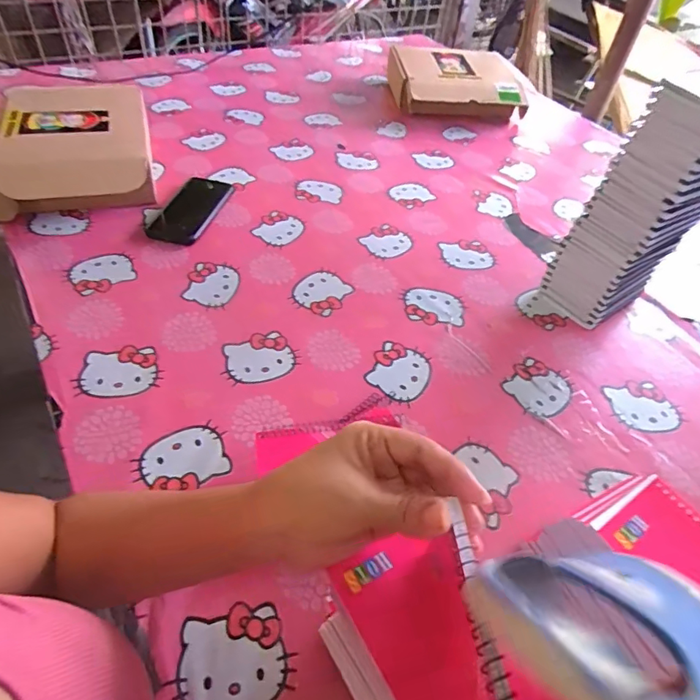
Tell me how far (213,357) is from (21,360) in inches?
56.58

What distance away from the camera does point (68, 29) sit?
1.13 metres

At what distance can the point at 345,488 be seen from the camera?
0.26m

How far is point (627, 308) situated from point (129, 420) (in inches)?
26.41

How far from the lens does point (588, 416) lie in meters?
0.56

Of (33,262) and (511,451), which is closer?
(511,451)

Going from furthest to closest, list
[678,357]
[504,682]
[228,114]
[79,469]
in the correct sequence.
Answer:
1. [228,114]
2. [678,357]
3. [79,469]
4. [504,682]

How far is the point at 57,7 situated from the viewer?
108.8 centimetres

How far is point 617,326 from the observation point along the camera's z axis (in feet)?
2.22

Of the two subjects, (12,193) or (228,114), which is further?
(228,114)

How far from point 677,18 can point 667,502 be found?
2271 millimetres

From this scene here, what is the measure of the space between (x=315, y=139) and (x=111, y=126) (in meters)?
0.37

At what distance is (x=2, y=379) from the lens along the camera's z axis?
64.87 inches

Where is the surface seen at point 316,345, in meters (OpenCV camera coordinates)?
(-0.041, -0.006, 0.600)

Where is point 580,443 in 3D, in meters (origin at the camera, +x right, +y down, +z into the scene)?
(0.254, 0.103, 0.538)

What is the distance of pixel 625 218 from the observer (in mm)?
584

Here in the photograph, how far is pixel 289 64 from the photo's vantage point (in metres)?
1.30

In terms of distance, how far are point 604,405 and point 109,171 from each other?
72.4 cm

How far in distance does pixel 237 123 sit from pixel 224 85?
0.19 m

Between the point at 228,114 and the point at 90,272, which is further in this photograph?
the point at 228,114

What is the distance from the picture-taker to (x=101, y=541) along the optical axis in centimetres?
30.2

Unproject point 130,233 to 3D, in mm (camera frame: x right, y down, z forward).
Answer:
(-322, -171, 718)

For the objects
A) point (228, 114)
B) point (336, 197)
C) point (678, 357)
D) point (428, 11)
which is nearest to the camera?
point (678, 357)
